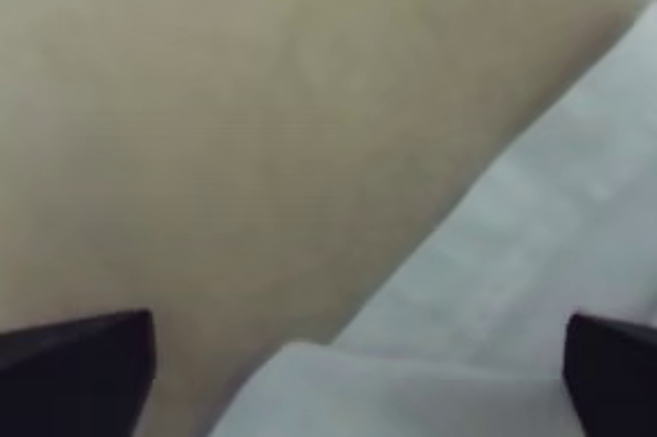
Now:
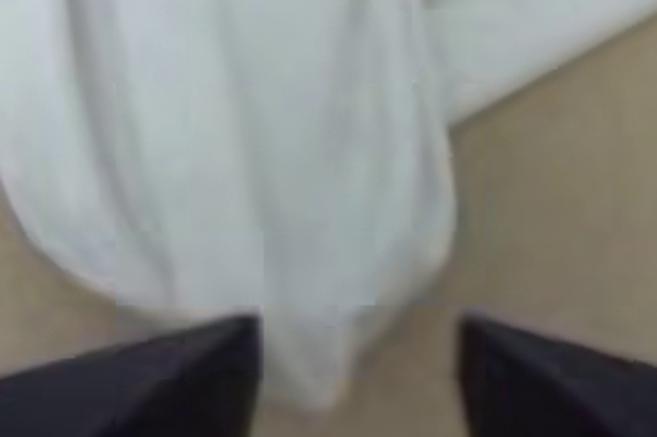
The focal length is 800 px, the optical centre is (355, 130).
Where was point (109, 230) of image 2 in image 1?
out of view
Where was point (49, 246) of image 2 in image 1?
out of view
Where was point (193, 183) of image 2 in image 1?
out of view
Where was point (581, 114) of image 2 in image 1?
out of view
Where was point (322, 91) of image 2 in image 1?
out of view
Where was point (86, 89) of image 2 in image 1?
out of view
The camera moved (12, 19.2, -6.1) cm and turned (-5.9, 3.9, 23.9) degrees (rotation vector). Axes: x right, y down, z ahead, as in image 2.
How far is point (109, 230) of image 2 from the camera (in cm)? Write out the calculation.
Match in image 1: out of view, so can't triangulate
Depth ≈ 16.0 cm
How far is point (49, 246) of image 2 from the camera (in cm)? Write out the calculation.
Match in image 1: out of view, so can't triangulate
Depth ≈ 16.9 cm
